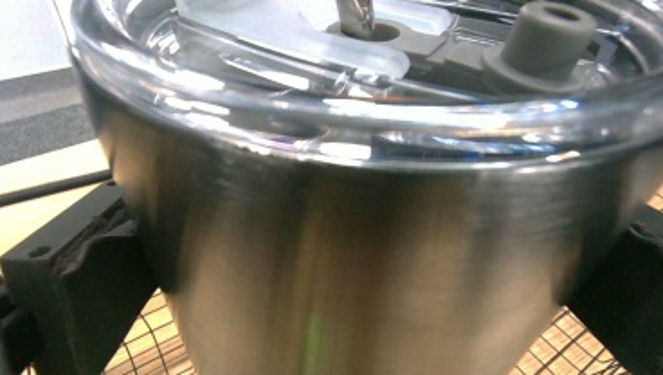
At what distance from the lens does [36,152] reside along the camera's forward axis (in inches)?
47.11

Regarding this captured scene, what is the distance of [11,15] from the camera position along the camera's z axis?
1259mm

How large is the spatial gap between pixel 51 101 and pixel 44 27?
0.821 feet

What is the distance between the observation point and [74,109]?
1.366 meters

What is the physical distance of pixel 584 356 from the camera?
215 mm

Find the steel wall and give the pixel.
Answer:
(375, 273)

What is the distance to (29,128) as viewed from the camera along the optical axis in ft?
4.189

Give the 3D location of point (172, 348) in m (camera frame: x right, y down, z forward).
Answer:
(-0.084, 0.085, 0.202)

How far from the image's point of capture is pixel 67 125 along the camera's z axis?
1.300 m

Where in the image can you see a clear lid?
(303, 36)

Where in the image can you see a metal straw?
(352, 2)

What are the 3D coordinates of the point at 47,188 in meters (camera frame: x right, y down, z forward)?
(-0.081, 0.000, 0.109)

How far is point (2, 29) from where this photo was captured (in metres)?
1.267

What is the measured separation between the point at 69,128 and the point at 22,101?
272mm

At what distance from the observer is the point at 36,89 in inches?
55.60
